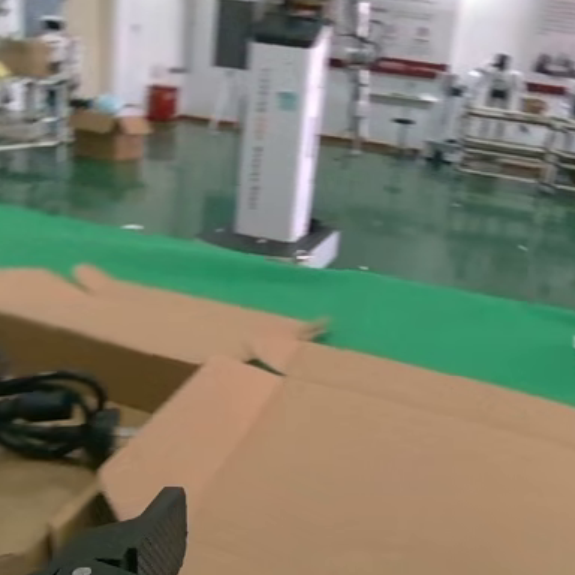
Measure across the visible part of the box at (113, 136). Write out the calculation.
Real size ≈ 60.6 cm
Opposite edges: (75, 132), (144, 141)
Size in the image = sqrt((144 - 75)^2 + (141 - 132)^2) = 70 px
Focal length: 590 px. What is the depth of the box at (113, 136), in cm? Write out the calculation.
Distance = focal length * real size / size in the image = 590 * 60.6 / 70 = 510.8 cm
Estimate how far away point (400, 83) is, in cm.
628.3
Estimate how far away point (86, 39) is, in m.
5.940
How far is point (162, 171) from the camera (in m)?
4.876
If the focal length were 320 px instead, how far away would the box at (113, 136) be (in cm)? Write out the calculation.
Distance = focal length * real size / size in the image = 320 * 60.6 / 70 = 277.0 cm
